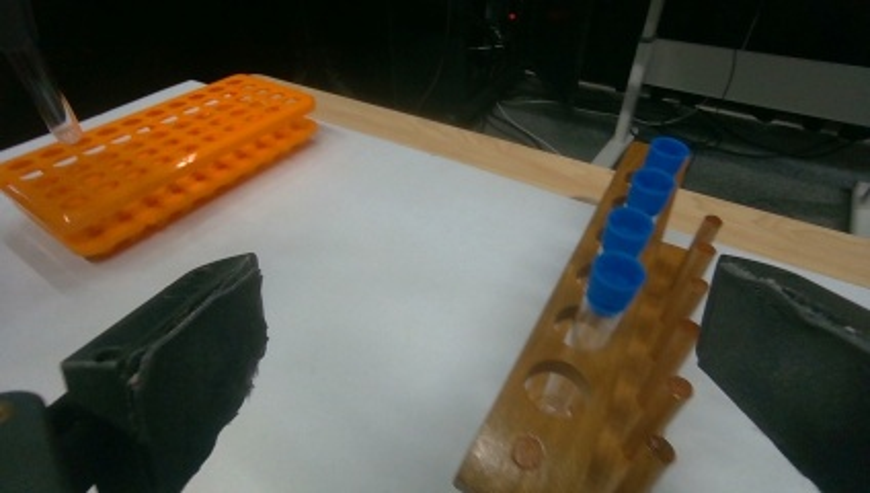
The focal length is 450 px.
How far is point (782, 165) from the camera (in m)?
1.56
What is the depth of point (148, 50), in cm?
113.8
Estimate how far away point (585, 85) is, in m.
2.06
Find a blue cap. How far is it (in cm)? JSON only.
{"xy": [618, 276], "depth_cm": 14.8}
